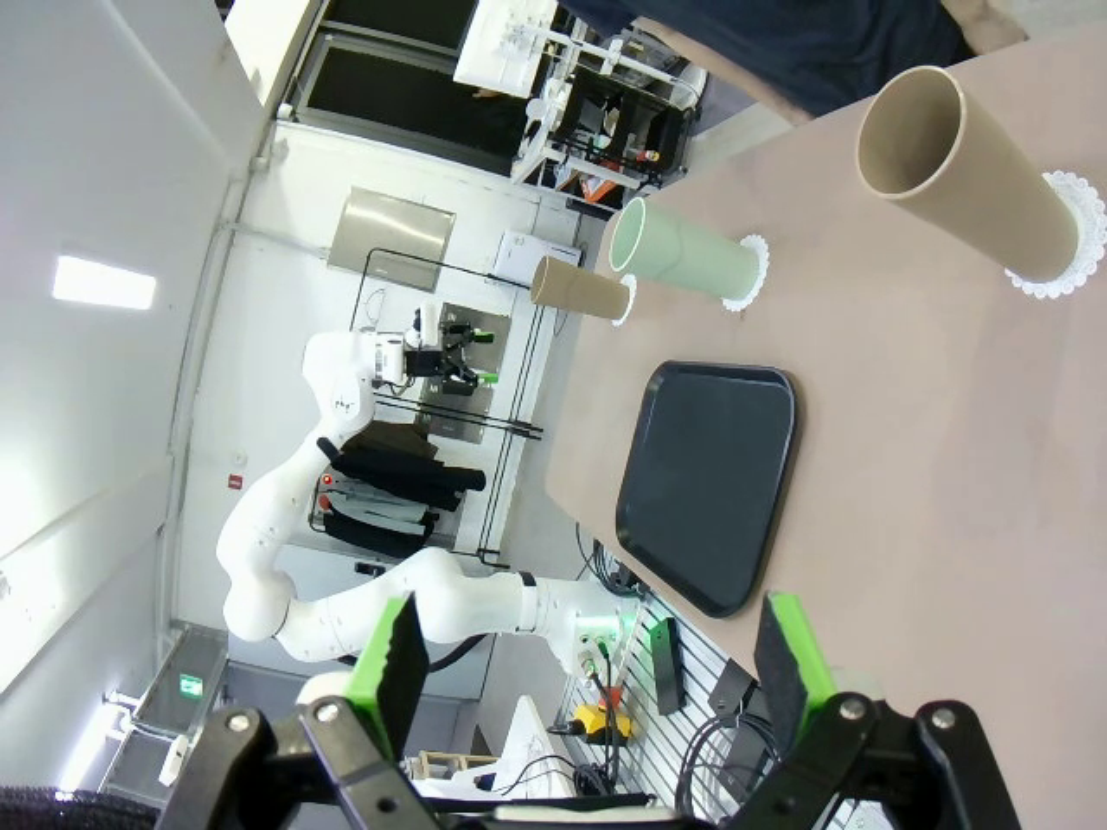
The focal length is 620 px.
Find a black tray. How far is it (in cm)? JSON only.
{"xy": [704, 476], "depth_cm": 70.7}
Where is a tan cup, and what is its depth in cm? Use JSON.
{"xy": [1021, 225], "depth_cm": 27.5}
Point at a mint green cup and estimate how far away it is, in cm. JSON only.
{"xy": [659, 246], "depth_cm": 64.2}
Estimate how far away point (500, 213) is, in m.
4.491
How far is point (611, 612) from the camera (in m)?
1.103
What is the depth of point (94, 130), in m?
1.938
